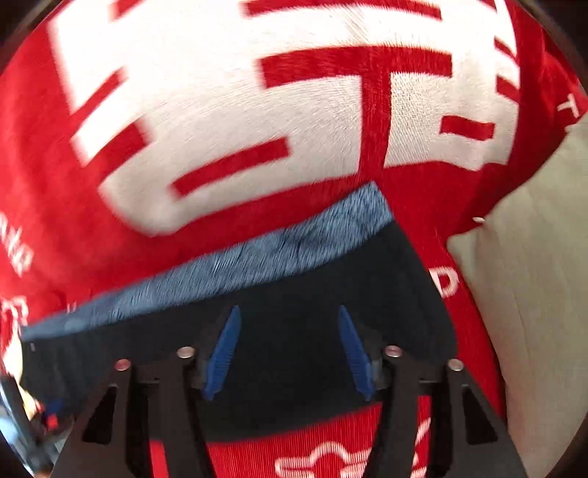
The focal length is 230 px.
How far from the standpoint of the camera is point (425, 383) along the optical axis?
6.2cm

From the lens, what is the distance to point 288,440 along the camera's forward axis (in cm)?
14.1

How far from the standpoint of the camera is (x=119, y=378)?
5.4 cm

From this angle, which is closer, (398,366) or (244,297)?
(398,366)

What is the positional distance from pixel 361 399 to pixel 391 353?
0.358ft

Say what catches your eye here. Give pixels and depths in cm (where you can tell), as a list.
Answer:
- pants (331, 294): 18.9 cm
- blanket (221, 92)
- patterned strip (257, 257)

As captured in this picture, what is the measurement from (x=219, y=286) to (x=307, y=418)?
0.478ft

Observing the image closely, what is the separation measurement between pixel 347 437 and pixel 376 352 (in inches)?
5.08

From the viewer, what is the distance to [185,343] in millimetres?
189

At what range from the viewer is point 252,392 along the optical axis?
0.531ft

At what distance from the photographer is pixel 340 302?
0.185 meters

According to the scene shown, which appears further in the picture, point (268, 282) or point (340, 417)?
point (268, 282)

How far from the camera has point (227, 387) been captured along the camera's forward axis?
0.545 ft

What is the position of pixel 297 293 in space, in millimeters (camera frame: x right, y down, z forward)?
(8, 39, 196)

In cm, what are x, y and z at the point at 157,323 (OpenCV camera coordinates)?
(-14.0, 7.9, 20.5)

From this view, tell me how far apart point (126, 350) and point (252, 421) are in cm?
16.6

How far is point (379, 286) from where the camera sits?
0.182m
